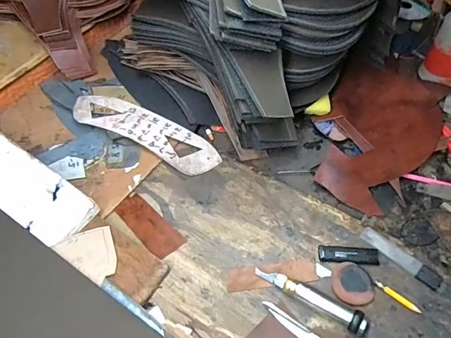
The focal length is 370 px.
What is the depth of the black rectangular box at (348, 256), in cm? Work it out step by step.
Edge pixels: (317, 253), (378, 257)
Real size ≈ 8.4 cm
Apparent size = √((378 − 317)² + (257 − 253)²) = 61 px
Distance from the camera = focal length × real size / apparent size = 370 × 8.4 / 61 = 51.0 cm
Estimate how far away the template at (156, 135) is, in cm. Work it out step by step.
Edge pixels: (77, 98), (215, 166)
Real size ≈ 27.0 cm
Apparent size = √((215 − 77)² + (166 − 98)²) = 154 px
Distance from the camera = focal length × real size / apparent size = 370 × 27.0 / 154 = 64.9 cm
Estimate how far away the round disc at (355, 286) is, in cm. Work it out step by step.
Edge pixels: (331, 285), (374, 285)
Real size ≈ 5.6 cm
Apparent size = 374 − 331 = 43 px
Distance from the camera = focal length × real size / apparent size = 370 × 5.6 / 43 = 48.2 cm
